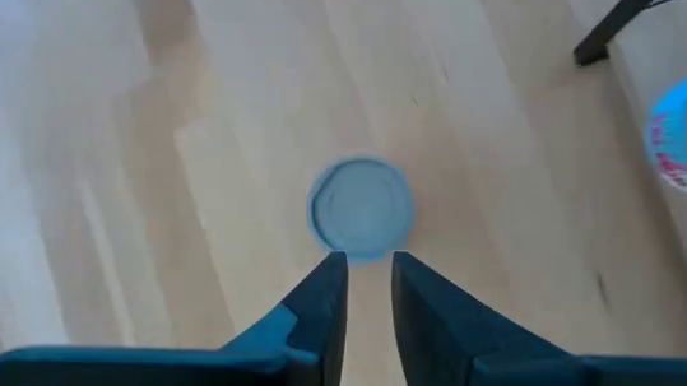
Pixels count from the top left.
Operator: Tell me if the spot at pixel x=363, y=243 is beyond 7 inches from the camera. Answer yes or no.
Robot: Yes.
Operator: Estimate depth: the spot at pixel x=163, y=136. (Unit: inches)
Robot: 12.2
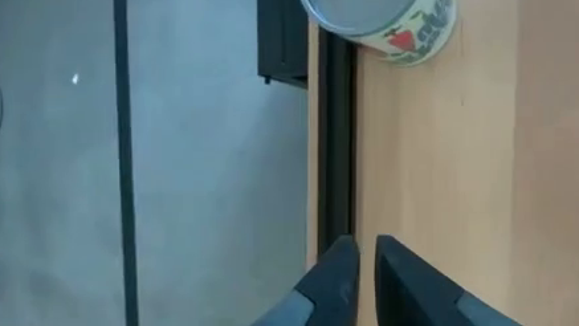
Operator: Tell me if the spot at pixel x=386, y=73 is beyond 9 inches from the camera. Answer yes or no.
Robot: Yes.
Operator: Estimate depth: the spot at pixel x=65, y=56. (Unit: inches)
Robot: 72.3
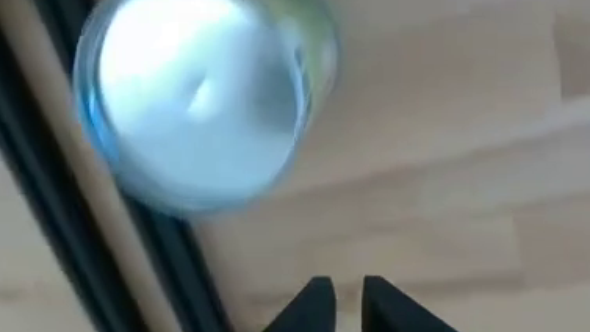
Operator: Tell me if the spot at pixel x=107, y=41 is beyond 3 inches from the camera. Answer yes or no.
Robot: Yes.
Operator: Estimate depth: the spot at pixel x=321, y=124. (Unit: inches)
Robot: 9.5
